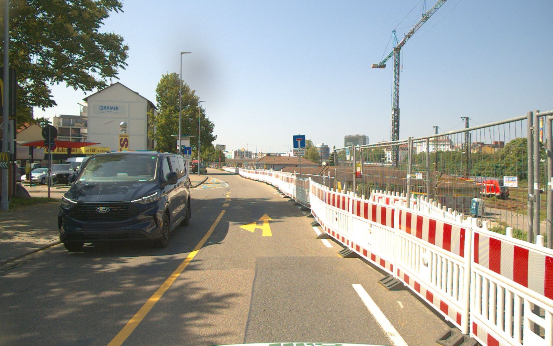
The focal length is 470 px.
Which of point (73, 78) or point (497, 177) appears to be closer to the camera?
point (497, 177)

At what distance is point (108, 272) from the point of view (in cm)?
729

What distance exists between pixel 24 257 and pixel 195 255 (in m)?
3.15

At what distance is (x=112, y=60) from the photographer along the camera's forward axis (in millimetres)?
19200

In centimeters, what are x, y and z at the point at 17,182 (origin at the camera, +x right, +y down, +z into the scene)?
(-916, 41, 1613)

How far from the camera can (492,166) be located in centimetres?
469

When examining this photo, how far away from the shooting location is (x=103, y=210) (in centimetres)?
877

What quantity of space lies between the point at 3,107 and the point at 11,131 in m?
0.74

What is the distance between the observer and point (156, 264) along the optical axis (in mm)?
7766

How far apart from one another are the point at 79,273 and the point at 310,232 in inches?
222

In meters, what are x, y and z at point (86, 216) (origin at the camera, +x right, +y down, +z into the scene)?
(-3.67, 0.84, 8.76)

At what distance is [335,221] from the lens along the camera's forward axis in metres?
9.71

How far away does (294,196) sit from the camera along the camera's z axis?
20712mm

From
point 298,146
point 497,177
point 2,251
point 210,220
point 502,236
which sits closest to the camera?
point 497,177

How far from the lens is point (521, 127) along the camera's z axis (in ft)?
13.9

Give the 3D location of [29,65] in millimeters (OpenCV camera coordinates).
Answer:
(-9777, -3875, 18049)

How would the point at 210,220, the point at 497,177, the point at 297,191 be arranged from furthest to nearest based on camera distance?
the point at 297,191, the point at 210,220, the point at 497,177

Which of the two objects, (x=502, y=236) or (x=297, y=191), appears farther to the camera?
(x=502, y=236)

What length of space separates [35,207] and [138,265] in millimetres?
10699

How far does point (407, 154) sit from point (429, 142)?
2.57 ft

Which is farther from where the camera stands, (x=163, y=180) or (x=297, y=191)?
(x=297, y=191)

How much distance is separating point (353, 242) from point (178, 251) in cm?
331

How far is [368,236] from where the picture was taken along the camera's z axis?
756 centimetres
